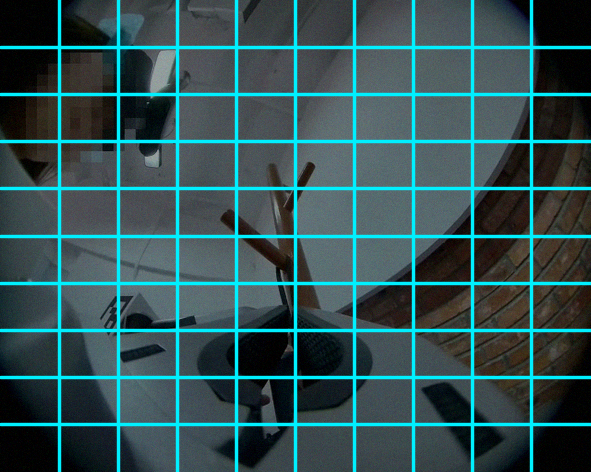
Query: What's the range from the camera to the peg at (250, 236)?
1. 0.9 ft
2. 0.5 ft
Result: 2
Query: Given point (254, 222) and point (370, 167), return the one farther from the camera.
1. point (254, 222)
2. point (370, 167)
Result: 1
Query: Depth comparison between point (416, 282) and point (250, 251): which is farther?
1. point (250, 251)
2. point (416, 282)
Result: 1
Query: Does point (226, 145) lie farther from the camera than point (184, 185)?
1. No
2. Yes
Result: 1
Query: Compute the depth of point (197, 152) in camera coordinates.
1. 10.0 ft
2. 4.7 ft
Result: 2
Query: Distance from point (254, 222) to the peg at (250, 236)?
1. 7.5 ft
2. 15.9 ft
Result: 1
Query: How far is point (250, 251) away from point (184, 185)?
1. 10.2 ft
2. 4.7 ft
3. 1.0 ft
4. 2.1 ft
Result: 2
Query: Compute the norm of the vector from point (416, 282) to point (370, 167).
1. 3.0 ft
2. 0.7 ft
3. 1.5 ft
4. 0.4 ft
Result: 3
